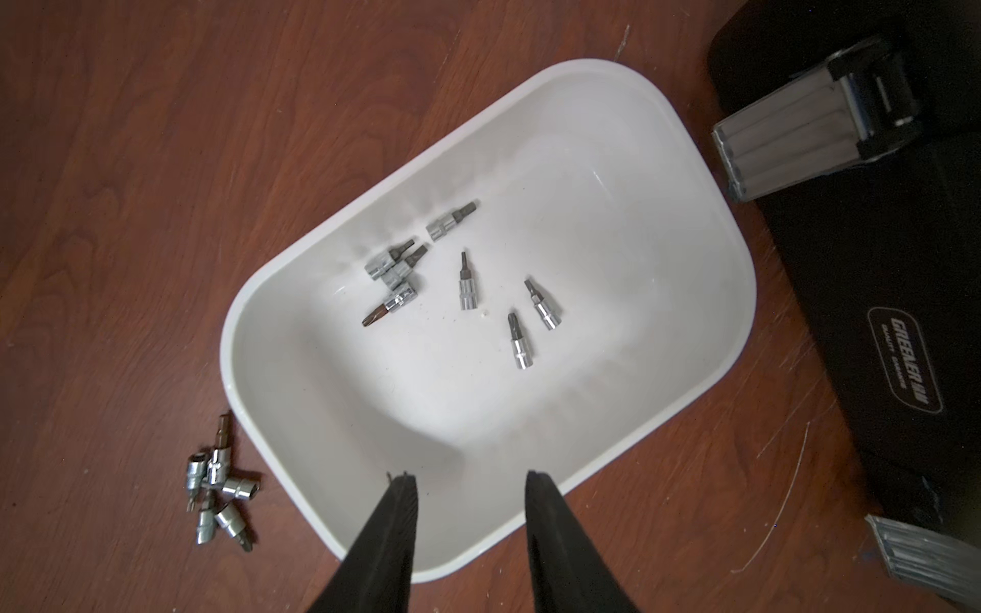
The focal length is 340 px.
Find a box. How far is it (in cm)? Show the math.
Position in the image: (229, 339)
Endpoints: (277, 478), (708, 170)
Size in the image = √((708 - 277)² + (478 - 170)²) = 530 px
True size ≈ 24.6 cm
Depth = focal length × true size / size in the image = 340 × 24.6 / 530 = 15.8 cm
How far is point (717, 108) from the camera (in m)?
0.227
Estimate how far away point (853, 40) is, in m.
0.144
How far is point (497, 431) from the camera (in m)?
0.225
